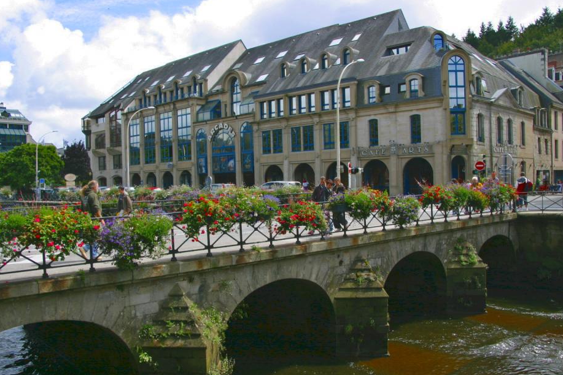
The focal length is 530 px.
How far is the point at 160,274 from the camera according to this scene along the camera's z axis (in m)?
8.85

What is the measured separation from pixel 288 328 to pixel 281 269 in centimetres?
326

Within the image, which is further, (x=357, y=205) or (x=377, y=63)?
(x=377, y=63)

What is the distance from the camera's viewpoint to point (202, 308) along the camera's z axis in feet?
31.5

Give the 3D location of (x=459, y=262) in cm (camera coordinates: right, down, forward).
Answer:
(536, 228, 1591)

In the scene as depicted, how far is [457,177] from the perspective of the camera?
3434 cm

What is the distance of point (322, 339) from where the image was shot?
41.4 ft

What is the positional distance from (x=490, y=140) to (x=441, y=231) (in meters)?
22.2

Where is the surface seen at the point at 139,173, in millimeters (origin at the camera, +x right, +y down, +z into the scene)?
(-15895, -1581, 58611)

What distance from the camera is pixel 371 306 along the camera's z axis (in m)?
12.1

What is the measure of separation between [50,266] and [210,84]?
45.7 meters

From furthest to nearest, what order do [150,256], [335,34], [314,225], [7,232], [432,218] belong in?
1. [335,34]
2. [432,218]
3. [314,225]
4. [150,256]
5. [7,232]

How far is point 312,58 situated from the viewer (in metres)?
44.2

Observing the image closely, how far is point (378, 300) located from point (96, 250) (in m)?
6.56

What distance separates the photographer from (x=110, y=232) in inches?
321

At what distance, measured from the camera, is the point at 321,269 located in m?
11.9

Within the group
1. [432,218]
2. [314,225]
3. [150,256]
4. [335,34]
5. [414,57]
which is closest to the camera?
[150,256]

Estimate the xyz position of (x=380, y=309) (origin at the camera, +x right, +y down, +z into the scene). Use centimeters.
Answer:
(226, 278, 1203)

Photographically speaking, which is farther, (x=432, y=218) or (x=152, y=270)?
(x=432, y=218)

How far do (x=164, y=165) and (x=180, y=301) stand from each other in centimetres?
4726

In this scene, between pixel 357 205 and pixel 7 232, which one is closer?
pixel 7 232

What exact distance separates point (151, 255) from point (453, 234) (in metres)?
10.7

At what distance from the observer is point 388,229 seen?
14.2 meters
